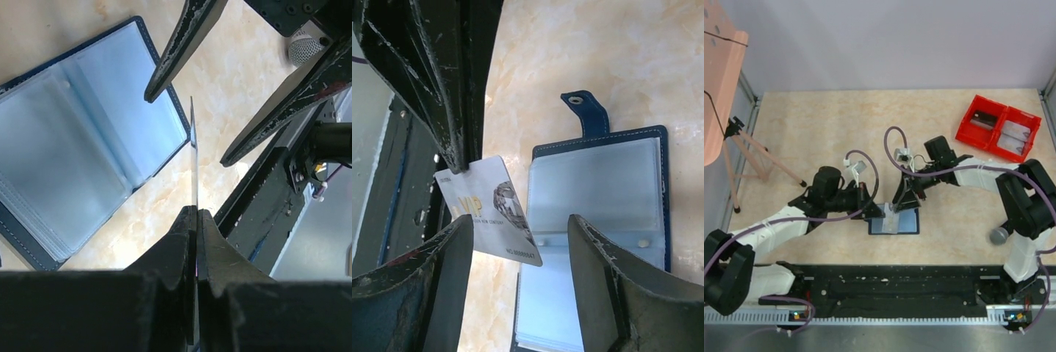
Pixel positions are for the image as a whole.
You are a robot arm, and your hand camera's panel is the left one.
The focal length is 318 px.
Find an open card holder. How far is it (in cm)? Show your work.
Location: (48, 154)
Edges: (20, 76), (98, 228)
Apparent size = sqrt((98 - 20)**2 + (228 - 76)**2) = 171 px
Actual size ~ 10.2 cm
Distance = focal length * actual size / apparent size = 318 * 10.2 / 171 = 19.0 cm
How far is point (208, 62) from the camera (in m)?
0.29
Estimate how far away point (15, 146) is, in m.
0.16
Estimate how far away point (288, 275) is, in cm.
48.2
